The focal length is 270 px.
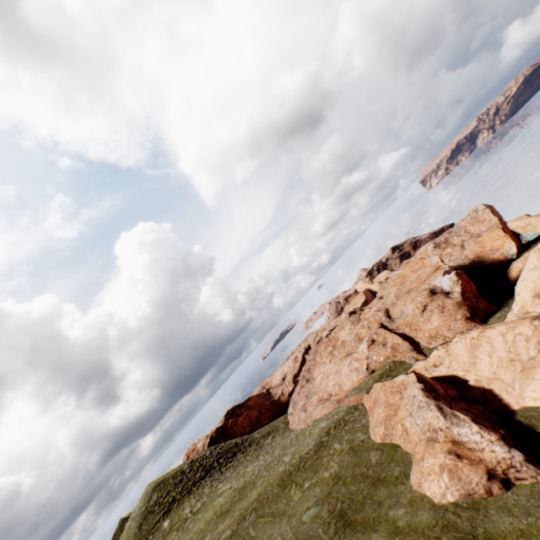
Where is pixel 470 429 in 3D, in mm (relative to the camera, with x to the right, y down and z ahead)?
(10049, 8018, 13539)

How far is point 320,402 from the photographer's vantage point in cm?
3838

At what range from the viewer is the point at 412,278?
50.1 meters

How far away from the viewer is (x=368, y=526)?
512 inches

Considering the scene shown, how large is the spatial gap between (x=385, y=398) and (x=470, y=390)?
6.77m

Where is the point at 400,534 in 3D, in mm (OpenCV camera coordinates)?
(5620, 11404, 11641)

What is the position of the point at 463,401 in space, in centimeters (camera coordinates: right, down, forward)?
(1290, 874, 1798)

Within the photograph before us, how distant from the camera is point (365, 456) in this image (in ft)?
61.9

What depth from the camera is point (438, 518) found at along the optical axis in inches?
448

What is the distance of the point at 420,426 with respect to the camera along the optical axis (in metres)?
16.8

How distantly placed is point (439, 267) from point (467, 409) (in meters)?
33.2

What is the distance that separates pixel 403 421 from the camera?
61.3 feet

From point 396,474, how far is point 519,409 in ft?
25.5

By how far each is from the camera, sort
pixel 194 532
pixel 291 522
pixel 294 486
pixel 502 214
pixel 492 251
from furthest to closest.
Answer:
pixel 502 214 > pixel 492 251 > pixel 194 532 > pixel 294 486 > pixel 291 522

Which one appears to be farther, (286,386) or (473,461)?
(286,386)

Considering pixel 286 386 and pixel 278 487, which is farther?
pixel 286 386

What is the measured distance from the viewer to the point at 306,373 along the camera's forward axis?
56.3 metres

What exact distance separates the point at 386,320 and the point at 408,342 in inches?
329

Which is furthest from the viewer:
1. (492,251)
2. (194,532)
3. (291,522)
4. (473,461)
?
(492,251)

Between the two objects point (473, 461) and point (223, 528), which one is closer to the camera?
point (473, 461)

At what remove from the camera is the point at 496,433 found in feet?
41.3

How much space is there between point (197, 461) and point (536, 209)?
3181 inches

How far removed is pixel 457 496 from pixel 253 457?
3090 centimetres
